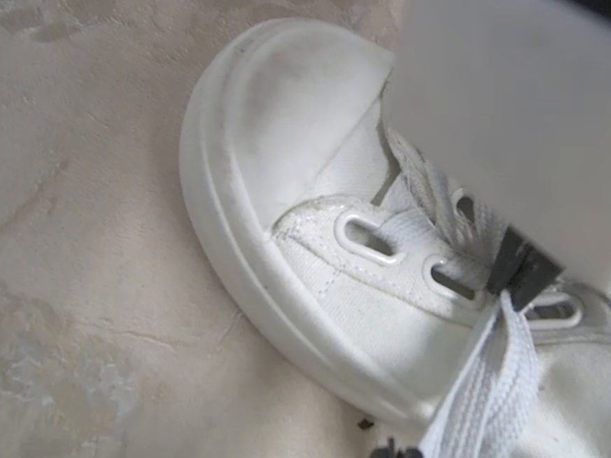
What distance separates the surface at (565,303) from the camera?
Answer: 13.5 centimetres
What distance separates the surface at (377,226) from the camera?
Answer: 14.4 centimetres
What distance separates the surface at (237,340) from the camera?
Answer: 17.3 centimetres
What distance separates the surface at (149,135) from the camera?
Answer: 19.3 centimetres
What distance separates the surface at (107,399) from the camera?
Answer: 16.6 centimetres
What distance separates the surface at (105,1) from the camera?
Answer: 20.8 centimetres
